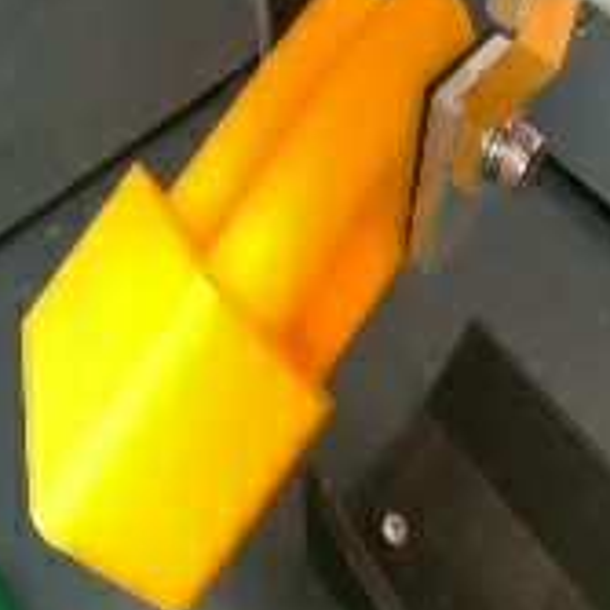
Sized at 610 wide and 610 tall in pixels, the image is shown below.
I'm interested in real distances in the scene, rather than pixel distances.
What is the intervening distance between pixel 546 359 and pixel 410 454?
8.6 cm

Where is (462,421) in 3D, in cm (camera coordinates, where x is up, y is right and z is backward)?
(-4.1, 7.3, -26.5)

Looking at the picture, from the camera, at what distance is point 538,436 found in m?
0.24

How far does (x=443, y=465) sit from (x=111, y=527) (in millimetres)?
187

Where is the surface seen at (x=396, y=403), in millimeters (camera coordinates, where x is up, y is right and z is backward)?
(-37, 45, -284)

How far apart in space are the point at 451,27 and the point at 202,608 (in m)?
0.20

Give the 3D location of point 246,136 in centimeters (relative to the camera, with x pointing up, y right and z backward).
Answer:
(2.9, -1.3, -12.9)

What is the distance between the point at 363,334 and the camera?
30.0 centimetres

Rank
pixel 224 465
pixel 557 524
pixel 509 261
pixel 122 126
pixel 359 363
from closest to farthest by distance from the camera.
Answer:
pixel 224 465
pixel 557 524
pixel 359 363
pixel 509 261
pixel 122 126

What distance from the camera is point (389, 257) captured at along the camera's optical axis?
14.1cm

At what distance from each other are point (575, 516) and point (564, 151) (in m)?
0.17

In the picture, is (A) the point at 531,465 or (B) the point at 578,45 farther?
(B) the point at 578,45

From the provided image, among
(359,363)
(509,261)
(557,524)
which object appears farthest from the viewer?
(509,261)

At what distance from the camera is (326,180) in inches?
4.48

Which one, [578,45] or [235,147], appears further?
[578,45]

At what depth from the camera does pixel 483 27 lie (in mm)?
356

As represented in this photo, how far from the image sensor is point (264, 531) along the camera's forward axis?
260 millimetres

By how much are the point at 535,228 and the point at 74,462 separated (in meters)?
0.29

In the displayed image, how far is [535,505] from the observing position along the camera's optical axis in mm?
248

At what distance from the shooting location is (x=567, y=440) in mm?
238

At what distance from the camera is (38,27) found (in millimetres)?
316
